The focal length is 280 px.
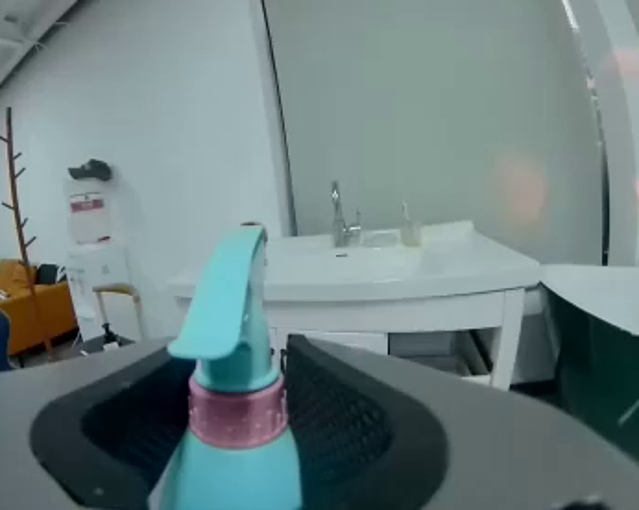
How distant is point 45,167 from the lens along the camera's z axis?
1.537 meters

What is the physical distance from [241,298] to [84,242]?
1.843 meters

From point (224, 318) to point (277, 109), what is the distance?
136.4cm

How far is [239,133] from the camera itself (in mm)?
1158

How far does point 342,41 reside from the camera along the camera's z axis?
1097 mm

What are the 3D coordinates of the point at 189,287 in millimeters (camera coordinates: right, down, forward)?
(-393, 110, 800)

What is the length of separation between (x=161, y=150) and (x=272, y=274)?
101.7 centimetres

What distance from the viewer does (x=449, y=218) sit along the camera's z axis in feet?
4.019

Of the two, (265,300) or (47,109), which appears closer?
(265,300)

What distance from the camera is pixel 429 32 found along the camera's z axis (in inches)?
40.15

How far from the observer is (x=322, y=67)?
3.767ft

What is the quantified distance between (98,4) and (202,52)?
1.229 m

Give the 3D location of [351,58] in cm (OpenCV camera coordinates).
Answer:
(19.1, -88.9, 111.3)

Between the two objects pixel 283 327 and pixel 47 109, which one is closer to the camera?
pixel 283 327

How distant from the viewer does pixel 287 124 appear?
1.250 m

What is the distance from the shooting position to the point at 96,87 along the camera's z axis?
1248 millimetres

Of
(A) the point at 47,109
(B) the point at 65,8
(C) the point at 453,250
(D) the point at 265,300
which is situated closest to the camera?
(D) the point at 265,300

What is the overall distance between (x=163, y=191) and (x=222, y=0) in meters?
1.082

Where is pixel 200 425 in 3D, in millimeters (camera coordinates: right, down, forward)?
(-36, 58, 82)

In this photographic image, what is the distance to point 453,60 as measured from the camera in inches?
40.87

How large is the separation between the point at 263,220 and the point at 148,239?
755 mm

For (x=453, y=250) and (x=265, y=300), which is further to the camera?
(x=453, y=250)

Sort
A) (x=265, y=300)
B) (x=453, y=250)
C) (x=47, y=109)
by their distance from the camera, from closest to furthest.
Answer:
(x=265, y=300), (x=453, y=250), (x=47, y=109)
